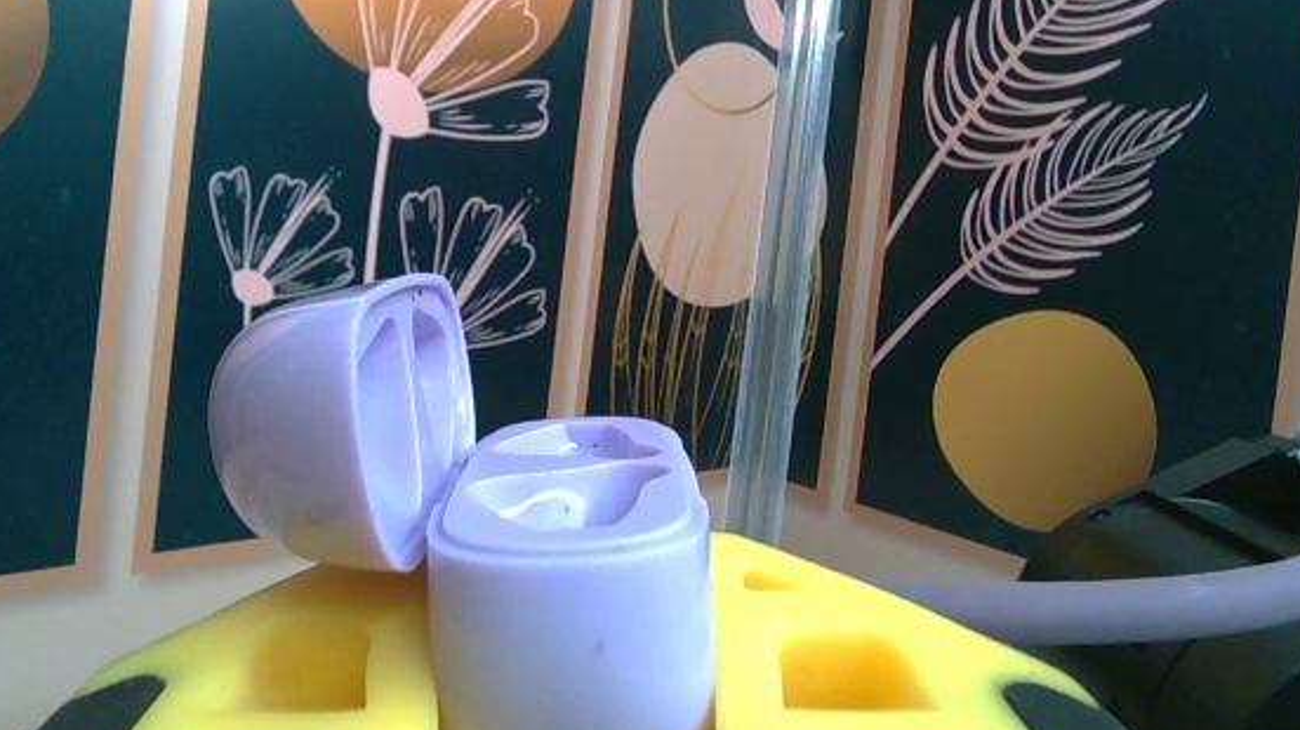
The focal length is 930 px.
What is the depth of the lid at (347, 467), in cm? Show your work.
True span ~ 2.3 cm
Edges: (326, 294), (360, 567)
Span in pixels = sqrt((360 - 326)**2 + (567 - 294)**2) = 275 px
Distance = focal length * true span / span in pixels = 930 * 2.3 / 275 = 7.8 cm
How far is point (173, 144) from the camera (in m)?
0.551
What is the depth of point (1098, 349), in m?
0.729
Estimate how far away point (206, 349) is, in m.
0.575
